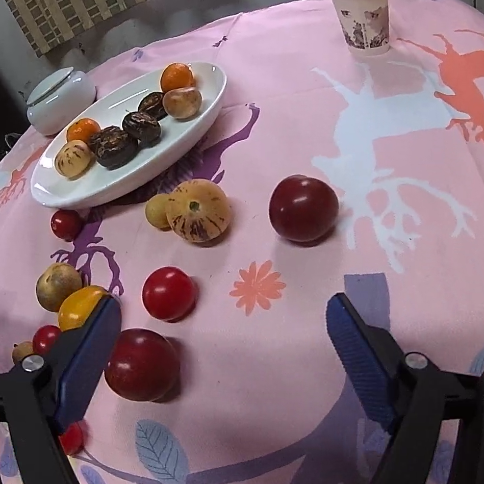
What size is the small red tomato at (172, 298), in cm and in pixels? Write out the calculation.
Actual span ~ 3.1 cm
Edge pixels: (149, 275), (187, 313)
Span in pixels = sqrt((187 - 149)**2 + (313 - 275)**2) = 54 px
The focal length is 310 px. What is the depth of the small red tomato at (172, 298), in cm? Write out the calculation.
Distance = focal length * actual span / span in pixels = 310 * 3.1 / 54 = 17.8 cm
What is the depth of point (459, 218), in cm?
14.6
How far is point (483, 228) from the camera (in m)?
0.135
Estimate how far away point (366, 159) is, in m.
0.204
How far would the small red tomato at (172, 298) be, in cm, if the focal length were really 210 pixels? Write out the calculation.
Distance = focal length * actual span / span in pixels = 210 * 3.1 / 54 = 12.1 cm
